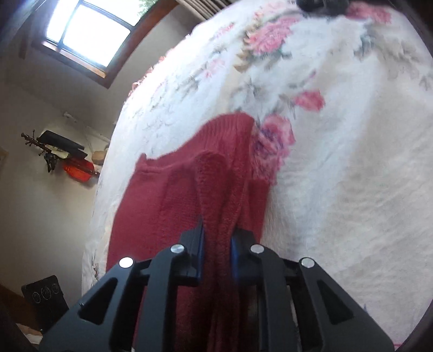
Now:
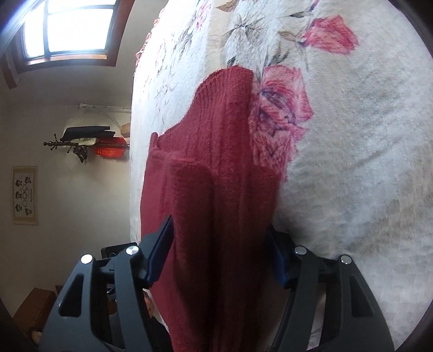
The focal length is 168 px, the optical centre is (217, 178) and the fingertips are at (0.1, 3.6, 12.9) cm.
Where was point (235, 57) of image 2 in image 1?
[241, 107]
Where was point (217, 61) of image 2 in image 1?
[224, 108]
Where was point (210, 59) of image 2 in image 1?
[218, 106]
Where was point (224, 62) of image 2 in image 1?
[230, 110]
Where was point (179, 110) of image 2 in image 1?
[174, 142]
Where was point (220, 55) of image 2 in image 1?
[228, 104]
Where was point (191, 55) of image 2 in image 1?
[195, 100]
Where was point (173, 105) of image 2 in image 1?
[168, 138]
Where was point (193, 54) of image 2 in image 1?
[198, 99]
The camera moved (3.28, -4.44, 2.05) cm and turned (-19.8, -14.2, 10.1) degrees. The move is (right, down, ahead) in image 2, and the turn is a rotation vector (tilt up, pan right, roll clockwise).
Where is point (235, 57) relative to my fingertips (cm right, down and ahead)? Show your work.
Same point in image 1: (241, 107)
Lens distortion: too large to triangulate
Depth ≈ 11.7 cm
Right of the camera ≈ 1.6 cm
Down from the camera ≈ -10.5 cm
Offset = (right, down, depth) − fingertips = (1.6, -10.5, 11.7) − (0.1, 3.6, 12.9) = (1.5, -14.1, -1.2) cm
Would the fingertips close on that exact spot? no
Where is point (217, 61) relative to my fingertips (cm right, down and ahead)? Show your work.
Same point in image 1: (224, 108)
Lens distortion: too large to triangulate
Depth ≈ 14.0 cm
Right of the camera ≈ 0.0 cm
Down from the camera ≈ -12.0 cm
Offset = (right, down, depth) − fingertips = (0.0, -12.0, 14.0) − (0.1, 3.6, 12.9) = (-0.1, -15.6, 1.1) cm
Would the fingertips close on that exact spot? no
